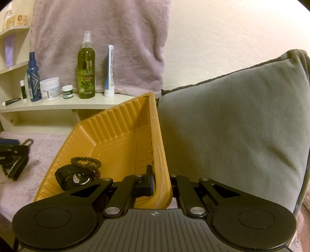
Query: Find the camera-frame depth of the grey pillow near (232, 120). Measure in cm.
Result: It's 17.3 centimetres away.
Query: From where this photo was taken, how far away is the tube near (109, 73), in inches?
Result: It's about 13.2 inches away.
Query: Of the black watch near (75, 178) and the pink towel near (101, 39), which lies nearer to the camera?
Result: I'd say the black watch.
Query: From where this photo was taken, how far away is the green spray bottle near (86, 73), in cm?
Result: Estimated at 31.9 centimetres.
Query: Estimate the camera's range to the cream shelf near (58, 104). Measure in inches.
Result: It's roughly 12.4 inches from the lens.
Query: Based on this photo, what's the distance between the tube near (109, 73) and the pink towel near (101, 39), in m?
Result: ~0.108 metres
